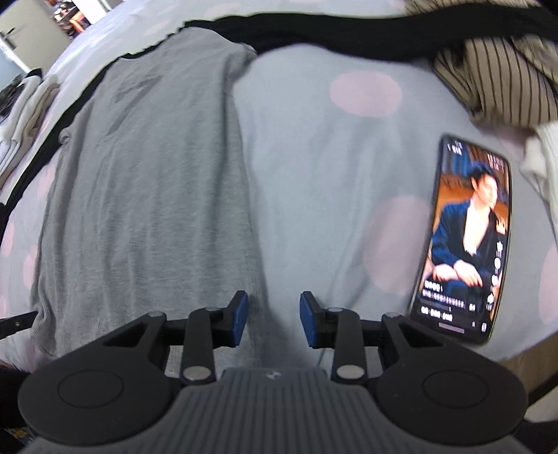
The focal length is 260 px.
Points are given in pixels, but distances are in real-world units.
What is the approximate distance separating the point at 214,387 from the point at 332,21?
370 mm

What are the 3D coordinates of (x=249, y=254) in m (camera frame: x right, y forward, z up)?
(-0.019, 0.178, -0.013)

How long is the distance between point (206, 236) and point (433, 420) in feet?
0.586

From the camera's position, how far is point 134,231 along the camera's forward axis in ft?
0.679

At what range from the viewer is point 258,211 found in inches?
7.36

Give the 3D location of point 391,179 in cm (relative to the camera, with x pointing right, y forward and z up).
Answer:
(8.3, 17.3, 4.1)

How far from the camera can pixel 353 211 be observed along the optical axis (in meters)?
0.172

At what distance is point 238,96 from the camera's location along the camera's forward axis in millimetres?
232

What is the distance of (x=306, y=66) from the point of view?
228mm

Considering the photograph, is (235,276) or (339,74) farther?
(339,74)

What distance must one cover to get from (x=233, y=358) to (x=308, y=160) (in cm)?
15.0

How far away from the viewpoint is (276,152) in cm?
20.0

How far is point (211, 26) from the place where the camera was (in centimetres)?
29.9

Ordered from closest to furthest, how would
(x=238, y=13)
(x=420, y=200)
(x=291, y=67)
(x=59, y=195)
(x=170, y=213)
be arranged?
(x=420, y=200) < (x=170, y=213) < (x=291, y=67) < (x=59, y=195) < (x=238, y=13)

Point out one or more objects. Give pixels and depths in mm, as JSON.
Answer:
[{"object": "black garment", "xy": [314, 31], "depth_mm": 237}, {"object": "lit phone", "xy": [467, 238], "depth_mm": 142}]

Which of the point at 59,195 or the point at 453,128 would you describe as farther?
the point at 59,195

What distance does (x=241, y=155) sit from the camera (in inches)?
8.11

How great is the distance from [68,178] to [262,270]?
31.3 cm
